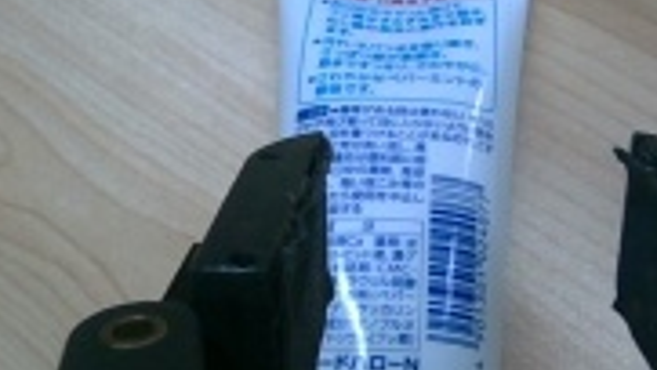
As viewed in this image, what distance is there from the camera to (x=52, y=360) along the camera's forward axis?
0.18 meters

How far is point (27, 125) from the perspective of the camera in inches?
7.60

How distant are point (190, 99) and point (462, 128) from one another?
0.218 ft

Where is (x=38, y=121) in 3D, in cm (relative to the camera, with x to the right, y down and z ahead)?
(-6.8, -1.5, 19.3)

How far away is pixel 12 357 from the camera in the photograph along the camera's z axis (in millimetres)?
178

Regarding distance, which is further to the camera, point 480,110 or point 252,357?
point 480,110

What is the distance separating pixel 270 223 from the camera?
0.08 metres

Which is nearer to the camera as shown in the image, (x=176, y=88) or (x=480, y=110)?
(x=480, y=110)

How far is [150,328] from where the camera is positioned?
73mm

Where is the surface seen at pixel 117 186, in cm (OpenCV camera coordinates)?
(-4.7, 0.0, 18.6)

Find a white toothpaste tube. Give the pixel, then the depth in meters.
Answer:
(404,92), 0.166 meters

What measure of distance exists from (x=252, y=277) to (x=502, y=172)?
10.1 cm

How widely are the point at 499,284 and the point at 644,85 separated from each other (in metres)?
0.06

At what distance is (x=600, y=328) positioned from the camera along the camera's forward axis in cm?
16.2

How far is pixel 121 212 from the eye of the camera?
184 mm

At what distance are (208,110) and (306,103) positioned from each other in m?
0.03

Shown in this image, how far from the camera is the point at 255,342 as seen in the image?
7.6 cm
